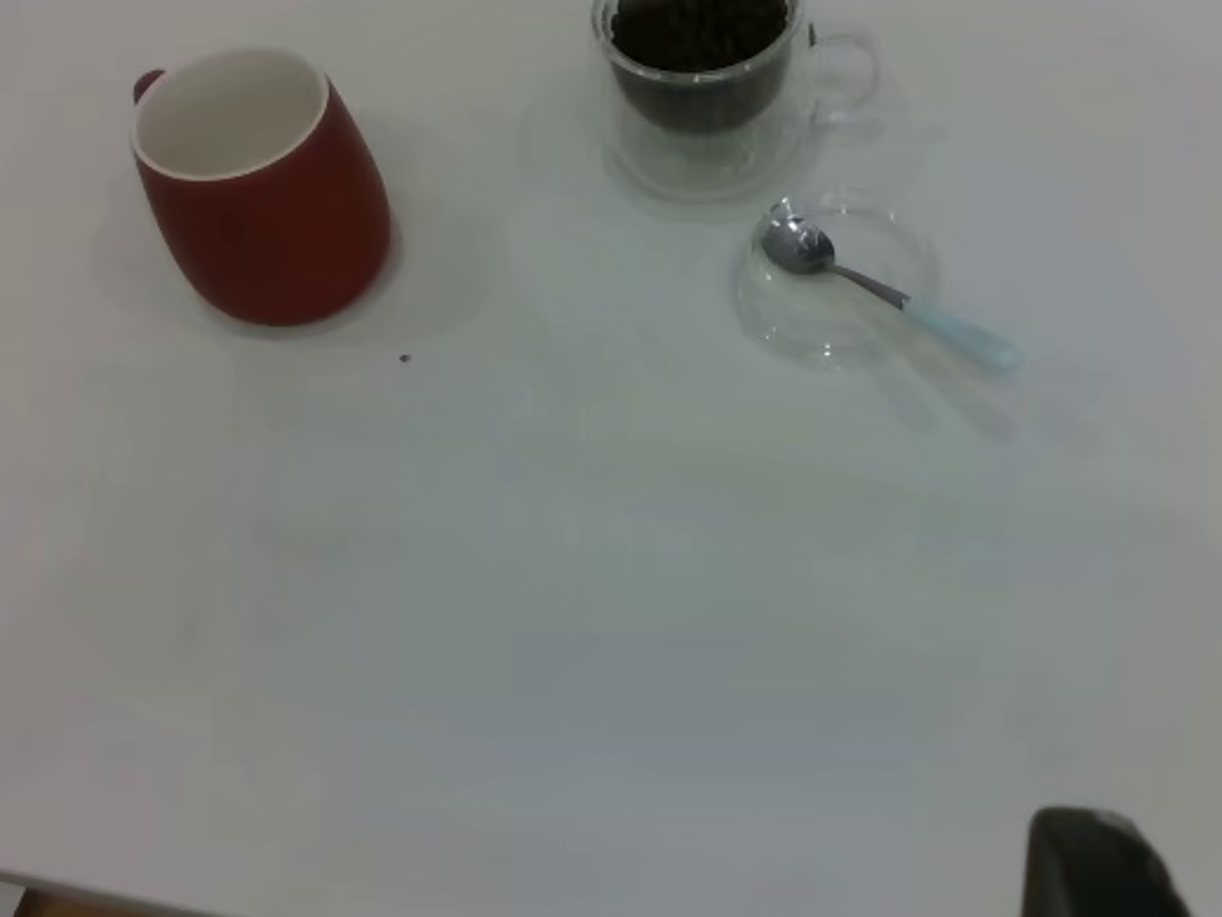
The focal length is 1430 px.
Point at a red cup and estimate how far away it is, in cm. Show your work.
Pixel: (266, 203)
Opposite edges: (215, 55), (312, 320)
Span in pixels = sqrt((312 - 215)^2 + (320 - 55)^2) = 282 px
Physical span ≈ 11.0 cm
Depth = focal length * physical span / span in pixels = 1430 * 11.0 / 282 = 55.8 cm
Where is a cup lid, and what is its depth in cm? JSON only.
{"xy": [814, 323], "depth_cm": 58.4}
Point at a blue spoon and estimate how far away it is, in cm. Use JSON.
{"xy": [959, 337], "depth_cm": 57.1}
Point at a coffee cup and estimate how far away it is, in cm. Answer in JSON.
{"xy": [710, 92], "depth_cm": 57.3}
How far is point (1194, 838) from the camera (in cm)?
45.9
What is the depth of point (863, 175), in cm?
62.3
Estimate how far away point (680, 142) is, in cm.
61.1
